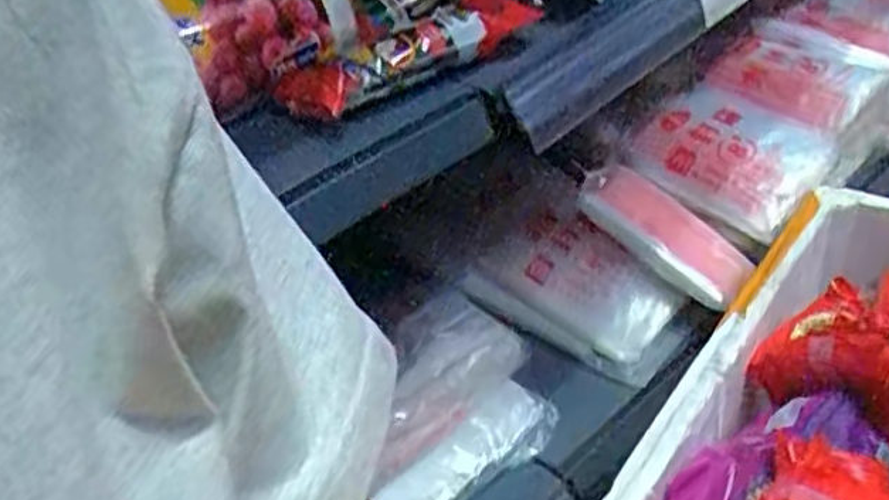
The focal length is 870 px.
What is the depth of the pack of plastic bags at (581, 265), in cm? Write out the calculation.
Edge pixels: (483, 214), (689, 335)
Physical span: about 23.9 cm
Span in pixels = sqrt((689 - 483)^2 + (335 - 214)^2) = 239 px
Distance from the camera = focal length * physical span / span in pixels = 870 * 23.9 / 239 = 87.0 cm
